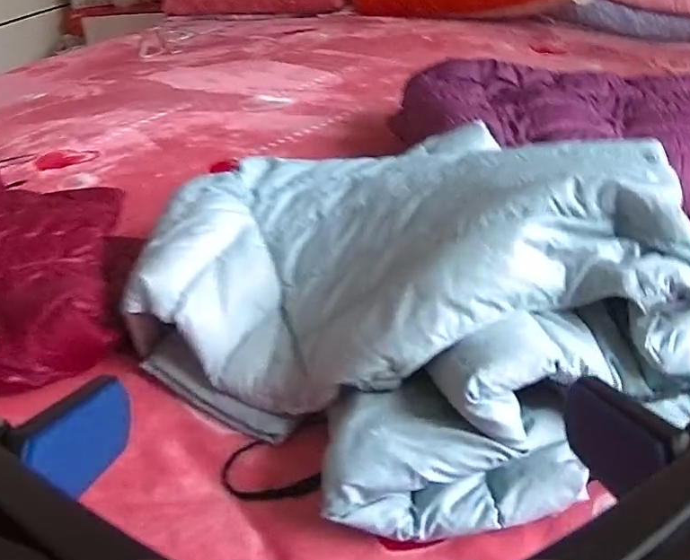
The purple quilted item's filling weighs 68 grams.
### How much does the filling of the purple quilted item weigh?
68 grams

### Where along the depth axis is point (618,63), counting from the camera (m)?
Looks like 1.16 m.

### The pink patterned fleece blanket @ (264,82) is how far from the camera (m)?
1.10 m from the camera.

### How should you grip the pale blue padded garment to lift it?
Pinch a fold of fabric firmly

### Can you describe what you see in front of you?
A crumpled pale blue padded garment lies on a pink patterned bed covering, with a purple quilted item behind it, a dark red one to the left, and my gripper's two blue-padded fingers in the foreground.

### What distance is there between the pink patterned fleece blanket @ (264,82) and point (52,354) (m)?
Estimated: 0.79 m.

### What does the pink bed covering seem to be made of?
Soft, plush fleece fabric

